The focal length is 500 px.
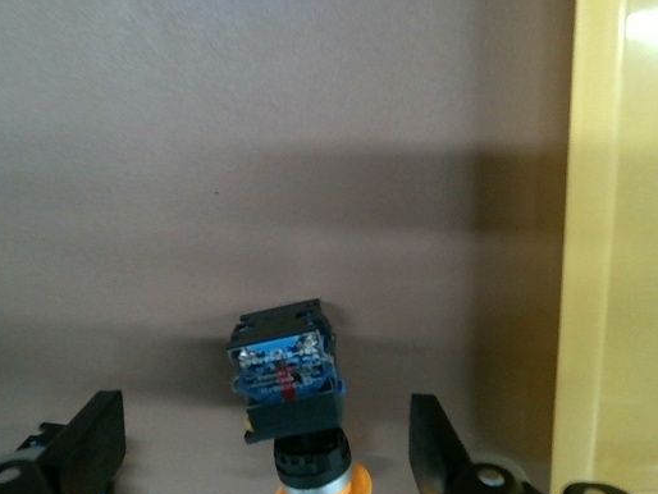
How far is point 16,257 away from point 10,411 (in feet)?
0.234

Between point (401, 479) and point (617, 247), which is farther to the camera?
point (401, 479)

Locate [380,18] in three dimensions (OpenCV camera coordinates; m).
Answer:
(0.017, -0.077, 0.164)

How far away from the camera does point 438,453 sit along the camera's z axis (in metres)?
0.121

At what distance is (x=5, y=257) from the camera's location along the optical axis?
18.9 centimetres

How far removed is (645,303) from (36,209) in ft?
0.768

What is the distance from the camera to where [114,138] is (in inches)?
6.91

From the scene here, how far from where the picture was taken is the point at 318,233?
18.6 centimetres

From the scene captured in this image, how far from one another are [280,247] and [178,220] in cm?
4.0

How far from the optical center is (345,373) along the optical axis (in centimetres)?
20.4

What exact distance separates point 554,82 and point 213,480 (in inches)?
8.27

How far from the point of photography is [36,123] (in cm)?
17.4

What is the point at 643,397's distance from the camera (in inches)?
8.04

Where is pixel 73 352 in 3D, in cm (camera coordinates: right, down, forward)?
(-10.6, 4.4, 20.1)

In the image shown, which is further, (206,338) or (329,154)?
(206,338)

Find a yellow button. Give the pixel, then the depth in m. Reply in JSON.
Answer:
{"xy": [293, 422], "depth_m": 0.177}

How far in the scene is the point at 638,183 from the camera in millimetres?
179
